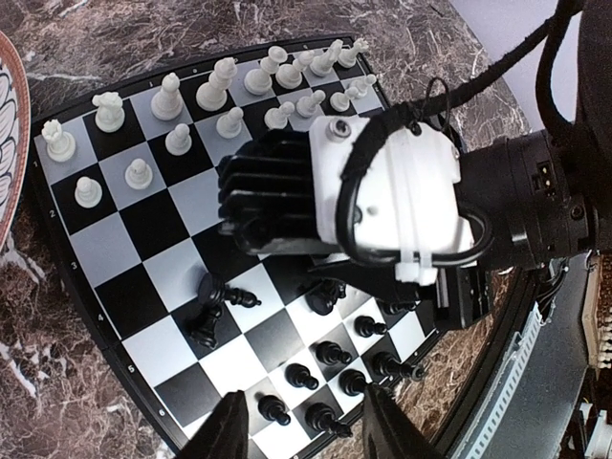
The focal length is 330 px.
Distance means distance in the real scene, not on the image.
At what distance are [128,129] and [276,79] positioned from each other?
0.356 ft

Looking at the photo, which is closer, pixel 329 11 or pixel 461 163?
pixel 461 163

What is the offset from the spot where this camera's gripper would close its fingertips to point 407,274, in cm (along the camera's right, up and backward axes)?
(2.8, 4.2, 0.4)

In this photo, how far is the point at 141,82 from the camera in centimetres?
17.6

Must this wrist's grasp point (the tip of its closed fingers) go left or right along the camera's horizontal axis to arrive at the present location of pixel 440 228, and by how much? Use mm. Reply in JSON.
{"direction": "right", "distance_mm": 41}

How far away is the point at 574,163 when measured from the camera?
0.089m

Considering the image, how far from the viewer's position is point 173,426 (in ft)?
0.527

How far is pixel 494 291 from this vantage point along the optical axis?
33.6 centimetres

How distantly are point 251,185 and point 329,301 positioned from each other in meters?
0.132

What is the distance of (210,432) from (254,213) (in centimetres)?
5.6

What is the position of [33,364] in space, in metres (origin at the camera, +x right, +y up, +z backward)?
(-0.158, -0.080, -0.141)

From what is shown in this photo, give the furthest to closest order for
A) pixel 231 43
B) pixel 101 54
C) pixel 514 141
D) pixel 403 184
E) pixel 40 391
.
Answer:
1. pixel 231 43
2. pixel 101 54
3. pixel 40 391
4. pixel 514 141
5. pixel 403 184

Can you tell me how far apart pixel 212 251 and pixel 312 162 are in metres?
0.115

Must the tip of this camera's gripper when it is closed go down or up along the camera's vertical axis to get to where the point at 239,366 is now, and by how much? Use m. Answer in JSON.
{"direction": "down", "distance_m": 0.027}

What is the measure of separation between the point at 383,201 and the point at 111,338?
157 millimetres

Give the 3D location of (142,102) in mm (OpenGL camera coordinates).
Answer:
(-94, 78, -175)

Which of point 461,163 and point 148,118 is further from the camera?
point 148,118

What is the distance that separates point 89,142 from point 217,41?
5.00 inches

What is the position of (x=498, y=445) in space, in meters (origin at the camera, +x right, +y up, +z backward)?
(0.273, -0.291, -0.322)

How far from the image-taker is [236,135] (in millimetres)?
198

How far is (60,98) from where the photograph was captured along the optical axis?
16.6cm

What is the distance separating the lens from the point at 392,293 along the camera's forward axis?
0.136m

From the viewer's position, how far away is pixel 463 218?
0.107 metres

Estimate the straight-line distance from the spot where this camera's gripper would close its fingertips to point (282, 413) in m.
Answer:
0.106

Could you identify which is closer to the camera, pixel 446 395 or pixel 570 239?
pixel 570 239

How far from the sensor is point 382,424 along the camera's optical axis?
0.069 meters

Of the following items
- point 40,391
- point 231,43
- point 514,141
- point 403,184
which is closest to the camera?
point 403,184
